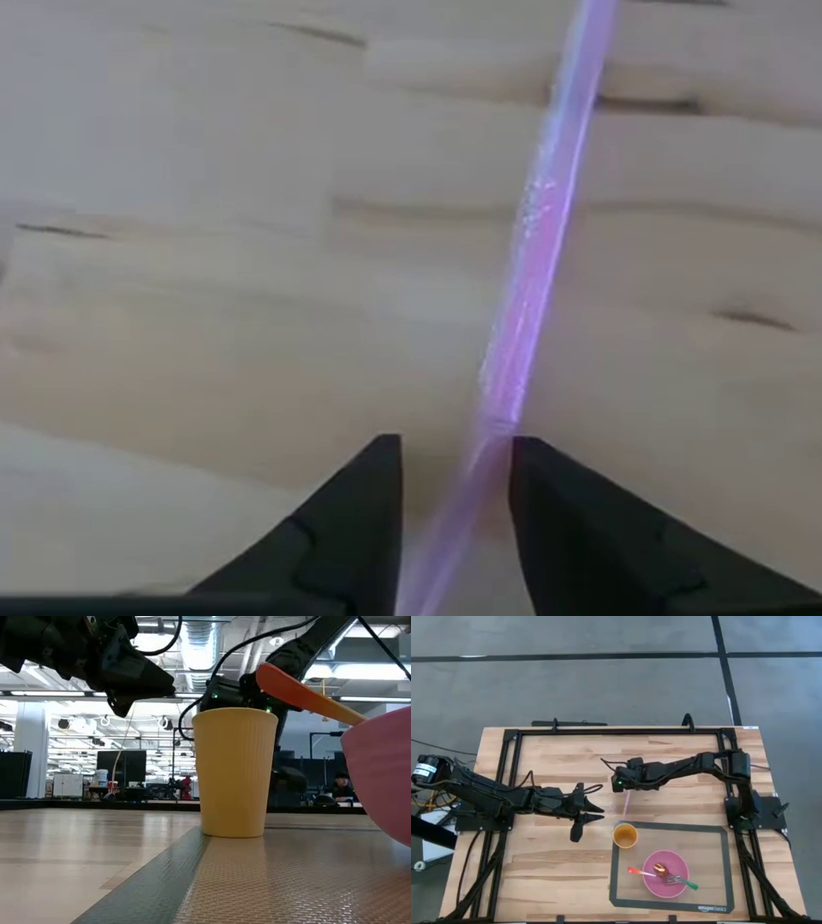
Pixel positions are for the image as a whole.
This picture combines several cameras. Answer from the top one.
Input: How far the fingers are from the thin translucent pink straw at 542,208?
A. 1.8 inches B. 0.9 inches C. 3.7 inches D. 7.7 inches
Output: A.
